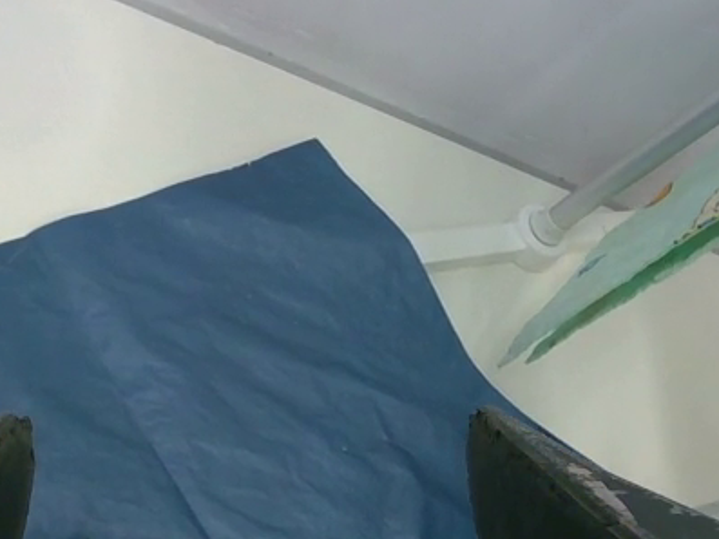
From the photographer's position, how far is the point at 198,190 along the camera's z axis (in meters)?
0.594

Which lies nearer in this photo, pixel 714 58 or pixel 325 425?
pixel 325 425

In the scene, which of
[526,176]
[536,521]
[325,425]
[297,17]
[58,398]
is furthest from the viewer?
[526,176]

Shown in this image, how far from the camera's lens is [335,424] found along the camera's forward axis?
0.546m

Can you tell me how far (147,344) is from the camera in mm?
506

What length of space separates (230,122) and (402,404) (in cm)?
27.3

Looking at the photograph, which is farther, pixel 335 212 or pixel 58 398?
pixel 335 212

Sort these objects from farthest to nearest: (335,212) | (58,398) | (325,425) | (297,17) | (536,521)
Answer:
(297,17) > (335,212) > (325,425) > (58,398) > (536,521)

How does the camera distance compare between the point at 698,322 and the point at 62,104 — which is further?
the point at 698,322

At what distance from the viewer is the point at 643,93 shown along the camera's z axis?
2.560 feet

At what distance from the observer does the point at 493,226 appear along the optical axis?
71.3 centimetres

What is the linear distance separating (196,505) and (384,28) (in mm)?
459

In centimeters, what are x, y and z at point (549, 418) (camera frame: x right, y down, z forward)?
(15.2, 12.2, 65.3)

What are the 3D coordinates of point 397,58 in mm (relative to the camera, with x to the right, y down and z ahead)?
(32, -193, 749)

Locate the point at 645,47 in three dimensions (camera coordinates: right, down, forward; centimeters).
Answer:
(24.6, -19.3, 74.0)

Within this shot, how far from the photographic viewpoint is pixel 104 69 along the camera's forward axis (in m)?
0.617

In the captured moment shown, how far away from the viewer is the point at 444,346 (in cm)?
62.2

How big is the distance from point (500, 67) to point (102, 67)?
1.184ft

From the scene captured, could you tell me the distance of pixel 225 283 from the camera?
22.19 inches

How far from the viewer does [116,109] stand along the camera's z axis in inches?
23.72

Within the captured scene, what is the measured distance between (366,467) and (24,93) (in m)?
0.372

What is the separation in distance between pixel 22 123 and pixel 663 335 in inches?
23.71

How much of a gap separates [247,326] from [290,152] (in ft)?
0.580
